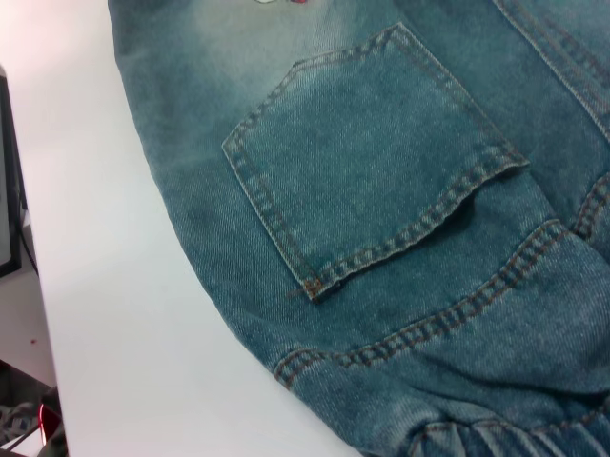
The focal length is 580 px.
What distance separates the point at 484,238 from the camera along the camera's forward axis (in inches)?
9.77

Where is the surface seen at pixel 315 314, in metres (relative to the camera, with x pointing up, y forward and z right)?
(-0.037, 0.251, 0.002)

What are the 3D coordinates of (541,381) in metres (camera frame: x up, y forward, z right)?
(-0.055, 0.210, 0.083)

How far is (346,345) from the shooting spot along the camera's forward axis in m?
0.239

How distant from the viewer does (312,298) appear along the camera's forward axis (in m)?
0.253

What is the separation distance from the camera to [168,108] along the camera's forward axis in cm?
34.7

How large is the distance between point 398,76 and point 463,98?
0.128 feet

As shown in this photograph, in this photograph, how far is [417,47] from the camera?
318 mm

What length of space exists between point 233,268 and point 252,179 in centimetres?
5.1

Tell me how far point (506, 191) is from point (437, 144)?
0.138 feet

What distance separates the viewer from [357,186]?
0.911 ft

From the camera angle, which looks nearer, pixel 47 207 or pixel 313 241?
pixel 313 241

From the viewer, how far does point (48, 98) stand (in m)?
0.392

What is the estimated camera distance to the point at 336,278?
254 mm

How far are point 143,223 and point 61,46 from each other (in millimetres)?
198

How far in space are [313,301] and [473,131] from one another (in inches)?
4.37

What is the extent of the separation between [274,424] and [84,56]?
0.304m

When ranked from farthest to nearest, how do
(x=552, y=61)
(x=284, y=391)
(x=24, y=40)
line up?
(x=24, y=40)
(x=552, y=61)
(x=284, y=391)

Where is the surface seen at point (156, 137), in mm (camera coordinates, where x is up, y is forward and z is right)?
(54, 334, -89)

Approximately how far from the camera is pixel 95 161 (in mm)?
343

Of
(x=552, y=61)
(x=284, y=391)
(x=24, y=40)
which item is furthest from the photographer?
(x=24, y=40)

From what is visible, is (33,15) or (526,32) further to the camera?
(33,15)

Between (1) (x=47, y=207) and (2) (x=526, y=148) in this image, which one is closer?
(2) (x=526, y=148)
